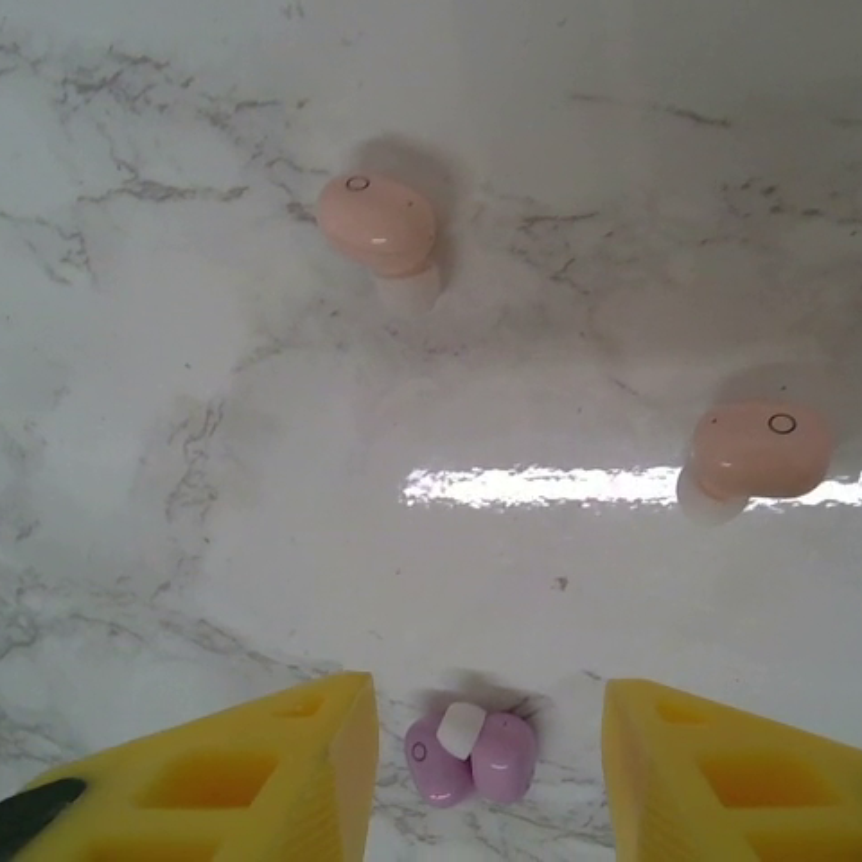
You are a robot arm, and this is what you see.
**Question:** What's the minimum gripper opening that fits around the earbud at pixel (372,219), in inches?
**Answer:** 0.6 in.

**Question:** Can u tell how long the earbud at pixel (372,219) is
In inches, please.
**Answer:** 1.0 in.

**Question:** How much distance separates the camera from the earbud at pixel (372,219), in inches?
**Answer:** 4.7 in.

